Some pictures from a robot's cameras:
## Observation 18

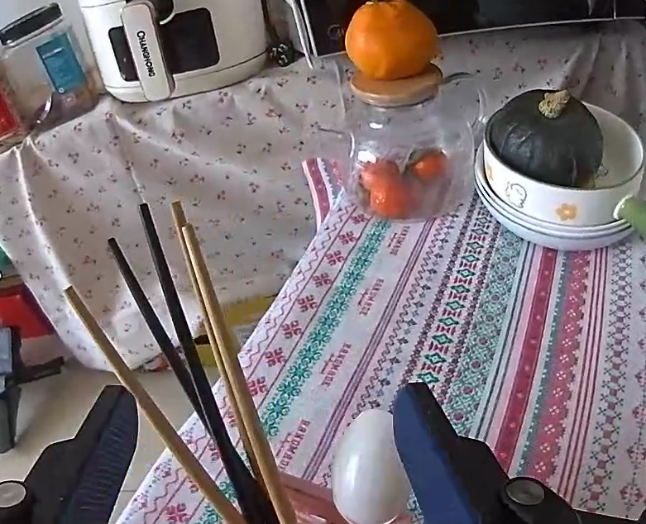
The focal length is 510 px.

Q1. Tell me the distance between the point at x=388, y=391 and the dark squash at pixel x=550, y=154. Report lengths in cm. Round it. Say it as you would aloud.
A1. twenty-two centimetres

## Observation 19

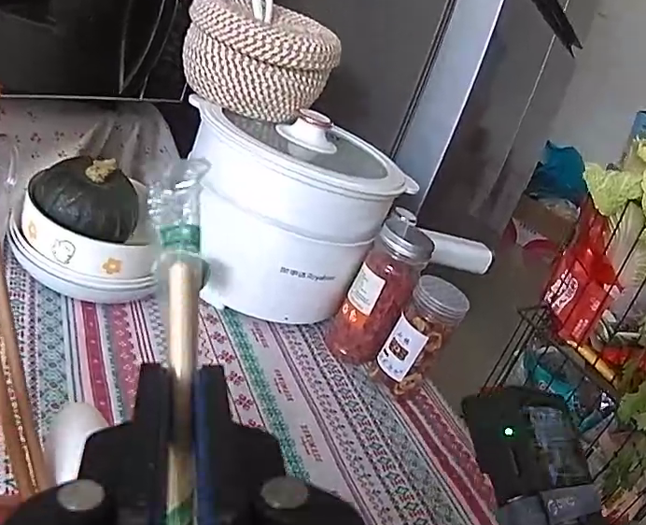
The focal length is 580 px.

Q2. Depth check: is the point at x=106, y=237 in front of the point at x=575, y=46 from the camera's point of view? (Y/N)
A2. Y

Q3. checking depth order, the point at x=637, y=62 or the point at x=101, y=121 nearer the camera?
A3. the point at x=101, y=121

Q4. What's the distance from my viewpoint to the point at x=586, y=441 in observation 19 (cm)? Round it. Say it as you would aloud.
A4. sixty-one centimetres

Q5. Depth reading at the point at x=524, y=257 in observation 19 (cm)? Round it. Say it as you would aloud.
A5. two hundred sixty-four centimetres

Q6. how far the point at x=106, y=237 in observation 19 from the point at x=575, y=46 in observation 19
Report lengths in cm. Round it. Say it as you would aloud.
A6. one hundred twenty-one centimetres

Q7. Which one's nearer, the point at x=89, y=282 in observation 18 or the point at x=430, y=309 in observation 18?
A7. the point at x=430, y=309 in observation 18

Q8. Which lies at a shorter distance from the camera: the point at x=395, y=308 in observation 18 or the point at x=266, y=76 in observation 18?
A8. the point at x=395, y=308 in observation 18

